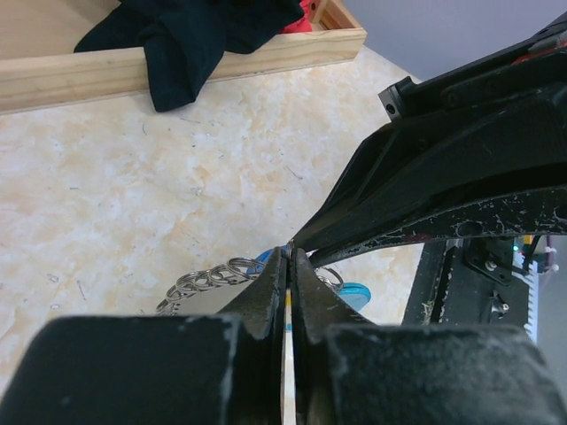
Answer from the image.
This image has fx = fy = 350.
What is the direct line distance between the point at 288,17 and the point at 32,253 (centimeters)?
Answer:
Approximately 39.5 centimeters.
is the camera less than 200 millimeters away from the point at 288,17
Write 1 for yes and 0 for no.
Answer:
0
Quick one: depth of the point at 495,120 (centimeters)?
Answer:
Estimated at 11.2 centimeters.
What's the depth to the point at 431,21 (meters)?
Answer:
About 0.605 meters from the camera.
